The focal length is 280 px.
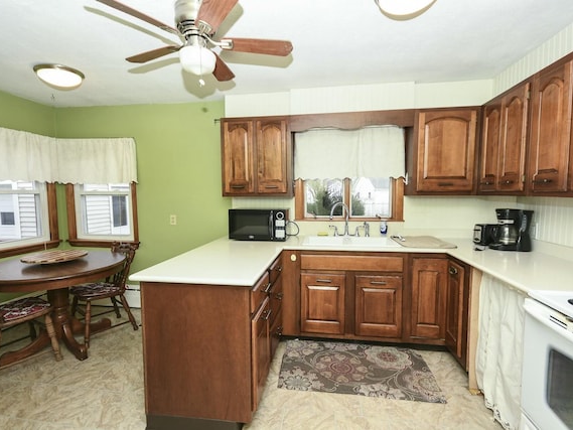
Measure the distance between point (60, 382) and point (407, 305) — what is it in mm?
2792

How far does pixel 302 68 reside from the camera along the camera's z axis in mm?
2390

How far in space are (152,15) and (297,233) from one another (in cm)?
216

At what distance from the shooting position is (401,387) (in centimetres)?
203

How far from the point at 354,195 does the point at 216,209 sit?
5.19ft

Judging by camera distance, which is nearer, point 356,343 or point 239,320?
point 239,320

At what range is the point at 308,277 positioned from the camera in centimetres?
253

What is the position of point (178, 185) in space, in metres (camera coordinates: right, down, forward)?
(-1.27, -0.35, 3.33)

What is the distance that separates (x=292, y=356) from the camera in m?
2.39

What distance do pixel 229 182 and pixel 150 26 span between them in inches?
54.1

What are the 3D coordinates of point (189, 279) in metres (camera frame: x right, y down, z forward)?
(-0.53, 0.35, 1.54)

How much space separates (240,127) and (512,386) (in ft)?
9.00

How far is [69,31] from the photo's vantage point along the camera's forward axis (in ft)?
6.02

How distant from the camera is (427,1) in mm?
1383

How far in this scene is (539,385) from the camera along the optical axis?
4.20 feet

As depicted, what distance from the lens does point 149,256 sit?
3.42 m

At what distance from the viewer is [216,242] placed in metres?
2.75

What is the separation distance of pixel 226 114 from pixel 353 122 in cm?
135

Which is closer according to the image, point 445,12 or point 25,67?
point 445,12

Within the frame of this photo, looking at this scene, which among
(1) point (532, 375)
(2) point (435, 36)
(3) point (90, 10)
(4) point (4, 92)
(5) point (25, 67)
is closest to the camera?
(1) point (532, 375)

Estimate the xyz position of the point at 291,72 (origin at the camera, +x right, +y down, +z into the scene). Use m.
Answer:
(0.04, -1.24, 2.45)

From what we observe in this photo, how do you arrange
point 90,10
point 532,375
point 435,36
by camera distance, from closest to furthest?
point 532,375
point 90,10
point 435,36

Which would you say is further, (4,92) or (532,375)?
(4,92)
